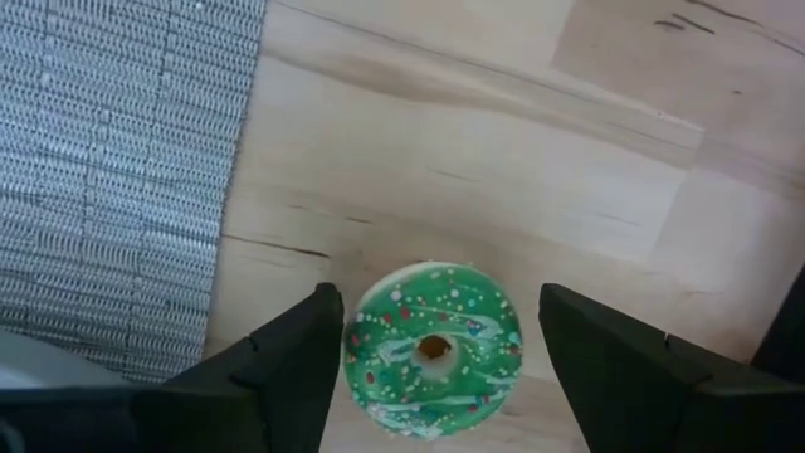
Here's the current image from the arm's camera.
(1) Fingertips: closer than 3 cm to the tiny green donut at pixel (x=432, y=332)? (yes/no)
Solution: Yes
